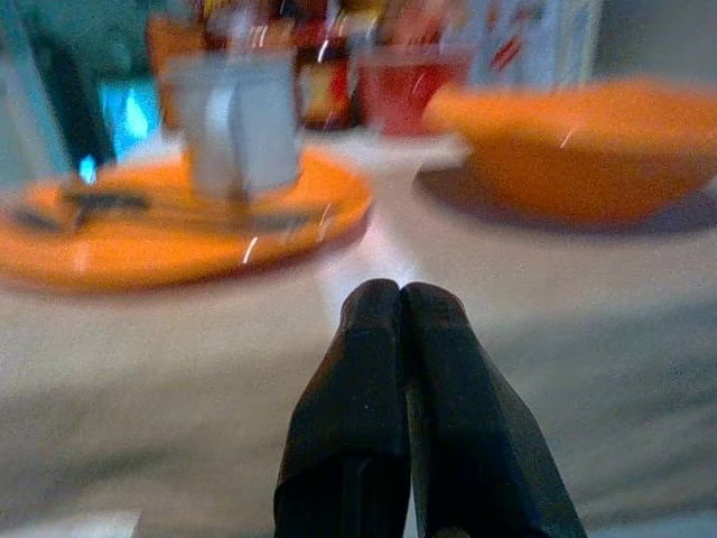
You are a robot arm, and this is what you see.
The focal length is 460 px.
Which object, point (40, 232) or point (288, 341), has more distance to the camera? That's point (40, 232).
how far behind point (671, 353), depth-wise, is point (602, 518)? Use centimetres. by 6.8 cm
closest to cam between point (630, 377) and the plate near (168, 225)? Point (630, 377) is the nearer one.
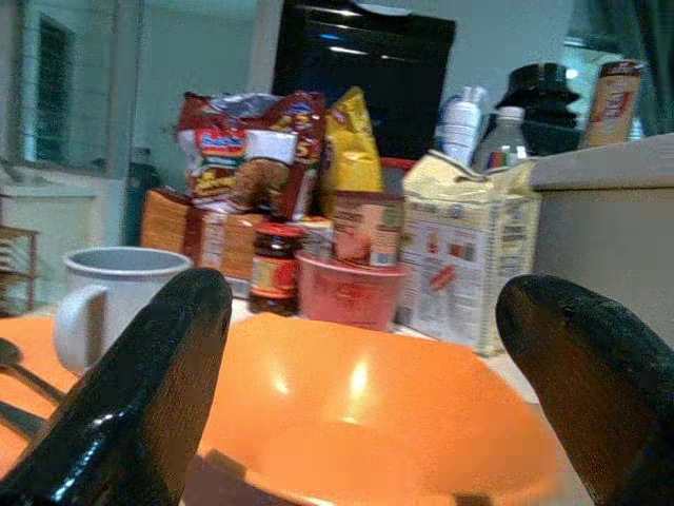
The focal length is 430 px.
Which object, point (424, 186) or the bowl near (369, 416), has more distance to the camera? That's point (424, 186).
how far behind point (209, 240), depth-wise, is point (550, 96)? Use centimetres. by 47.6 cm
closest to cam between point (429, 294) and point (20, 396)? Point (20, 396) is the nearer one.
